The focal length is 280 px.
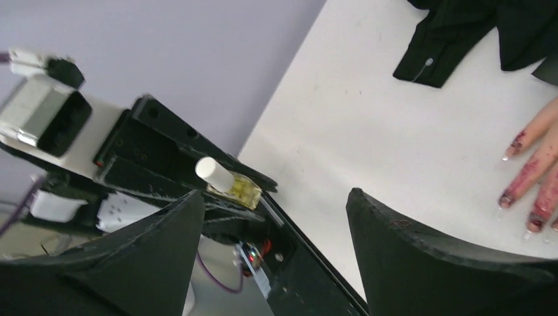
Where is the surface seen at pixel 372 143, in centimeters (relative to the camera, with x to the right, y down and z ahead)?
(15.3, -2.8, 46.7)

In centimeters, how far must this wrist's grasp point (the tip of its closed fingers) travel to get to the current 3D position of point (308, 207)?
38.4

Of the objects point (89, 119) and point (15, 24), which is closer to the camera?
point (89, 119)

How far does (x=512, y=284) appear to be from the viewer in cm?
4.8

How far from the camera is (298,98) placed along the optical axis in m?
0.677

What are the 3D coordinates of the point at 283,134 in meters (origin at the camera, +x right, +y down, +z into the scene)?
(0.009, -0.061, 0.671)

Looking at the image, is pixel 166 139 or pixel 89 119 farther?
pixel 166 139

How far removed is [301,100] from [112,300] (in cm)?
63.0

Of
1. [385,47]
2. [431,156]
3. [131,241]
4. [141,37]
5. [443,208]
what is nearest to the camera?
[131,241]

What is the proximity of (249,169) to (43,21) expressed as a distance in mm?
611

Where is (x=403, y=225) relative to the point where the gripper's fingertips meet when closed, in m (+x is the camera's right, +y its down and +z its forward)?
(0.043, 0.004, -0.055)

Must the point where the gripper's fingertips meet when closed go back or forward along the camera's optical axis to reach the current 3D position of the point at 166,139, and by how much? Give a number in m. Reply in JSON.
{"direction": "forward", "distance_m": 0.085}

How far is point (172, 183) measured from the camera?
0.218 metres

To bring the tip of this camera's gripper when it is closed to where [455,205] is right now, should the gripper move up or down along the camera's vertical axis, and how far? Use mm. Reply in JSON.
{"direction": "down", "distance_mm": 36}

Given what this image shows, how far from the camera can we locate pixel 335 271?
43.4 centimetres

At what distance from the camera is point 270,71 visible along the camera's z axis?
789 mm

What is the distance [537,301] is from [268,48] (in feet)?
2.588

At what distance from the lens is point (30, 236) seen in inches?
25.11

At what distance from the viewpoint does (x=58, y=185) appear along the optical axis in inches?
12.38

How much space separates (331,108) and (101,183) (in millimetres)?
458

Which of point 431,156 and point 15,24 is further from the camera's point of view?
point 15,24

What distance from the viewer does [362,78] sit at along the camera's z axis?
1.762 ft

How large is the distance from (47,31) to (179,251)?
68.5 centimetres

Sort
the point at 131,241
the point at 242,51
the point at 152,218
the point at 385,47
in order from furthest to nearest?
the point at 242,51, the point at 385,47, the point at 152,218, the point at 131,241

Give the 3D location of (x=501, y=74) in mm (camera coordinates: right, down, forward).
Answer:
(279, -109, 354)

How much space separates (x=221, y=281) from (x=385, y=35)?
0.623 m

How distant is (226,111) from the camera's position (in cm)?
78.2
